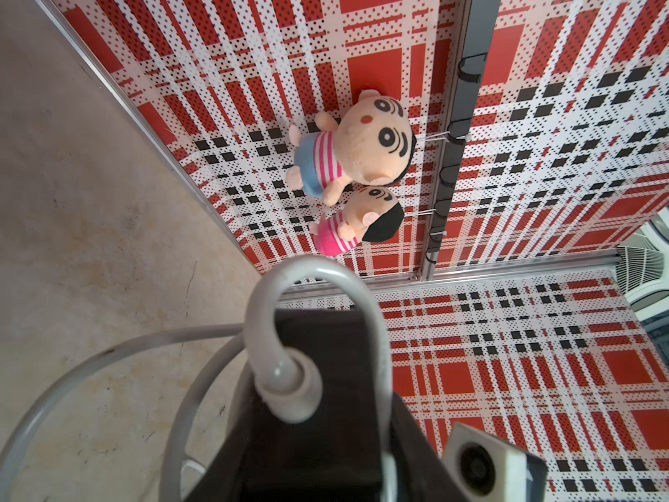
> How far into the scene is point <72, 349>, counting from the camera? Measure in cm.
27.4 cm
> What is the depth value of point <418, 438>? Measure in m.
0.074 m
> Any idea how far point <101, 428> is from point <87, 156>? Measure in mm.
281 mm
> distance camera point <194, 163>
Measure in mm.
515 mm
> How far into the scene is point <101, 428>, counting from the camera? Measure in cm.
29.3 cm
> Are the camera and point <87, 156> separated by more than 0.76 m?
No
